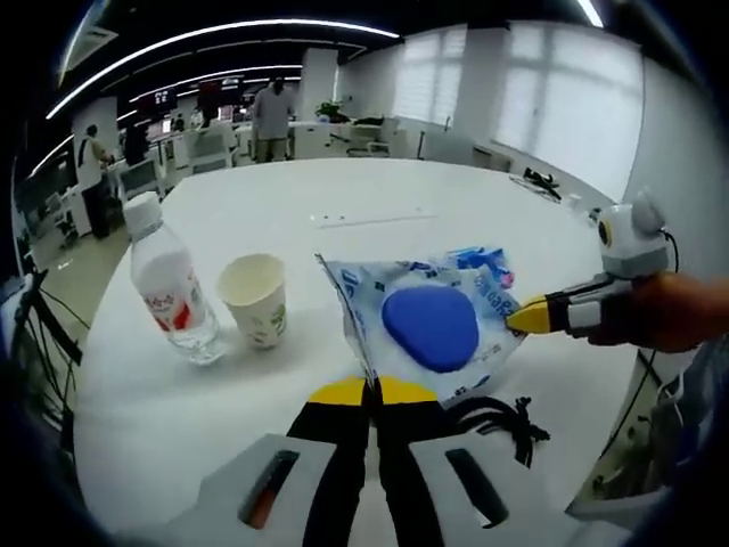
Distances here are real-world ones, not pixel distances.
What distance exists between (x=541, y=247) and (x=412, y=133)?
12.041 ft

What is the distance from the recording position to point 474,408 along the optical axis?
201 millimetres

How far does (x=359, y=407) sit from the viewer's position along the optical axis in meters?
0.083

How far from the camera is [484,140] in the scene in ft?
8.094

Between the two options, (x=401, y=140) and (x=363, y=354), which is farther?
(x=401, y=140)

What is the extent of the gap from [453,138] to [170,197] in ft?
5.841

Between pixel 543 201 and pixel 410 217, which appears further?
pixel 543 201

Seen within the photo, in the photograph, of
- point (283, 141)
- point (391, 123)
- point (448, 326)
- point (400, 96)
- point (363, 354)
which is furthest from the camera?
point (400, 96)

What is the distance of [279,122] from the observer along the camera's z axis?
208.2 cm

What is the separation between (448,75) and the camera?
2533 mm

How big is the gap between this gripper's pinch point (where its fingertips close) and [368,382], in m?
0.020

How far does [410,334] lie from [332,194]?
0.522 meters

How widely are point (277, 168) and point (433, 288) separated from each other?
815 mm

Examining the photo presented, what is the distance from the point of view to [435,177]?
868 mm

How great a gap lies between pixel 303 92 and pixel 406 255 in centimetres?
565.4

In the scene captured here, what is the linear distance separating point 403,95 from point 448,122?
128.8cm

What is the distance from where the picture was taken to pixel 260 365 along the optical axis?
0.724 feet

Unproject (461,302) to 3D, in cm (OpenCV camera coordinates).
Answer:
(8.0, 2.7, 20.5)

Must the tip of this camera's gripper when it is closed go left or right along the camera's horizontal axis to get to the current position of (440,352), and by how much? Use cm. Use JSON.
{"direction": "right", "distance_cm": 4.9}

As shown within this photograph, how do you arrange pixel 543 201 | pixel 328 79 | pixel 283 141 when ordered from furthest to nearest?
1. pixel 328 79
2. pixel 283 141
3. pixel 543 201

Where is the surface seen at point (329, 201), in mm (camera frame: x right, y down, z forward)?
(-103, -172, 560)

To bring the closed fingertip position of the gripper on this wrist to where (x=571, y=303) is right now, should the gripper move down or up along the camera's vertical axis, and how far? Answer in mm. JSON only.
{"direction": "up", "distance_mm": 24}

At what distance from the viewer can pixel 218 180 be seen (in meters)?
0.668

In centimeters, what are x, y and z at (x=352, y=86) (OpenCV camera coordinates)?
(-50.5, -474.5, 481.1)

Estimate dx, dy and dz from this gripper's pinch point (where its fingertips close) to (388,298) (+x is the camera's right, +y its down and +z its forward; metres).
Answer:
(0.014, -0.034, 0.037)

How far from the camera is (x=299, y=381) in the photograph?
21.4 cm

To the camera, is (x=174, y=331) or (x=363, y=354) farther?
(x=174, y=331)
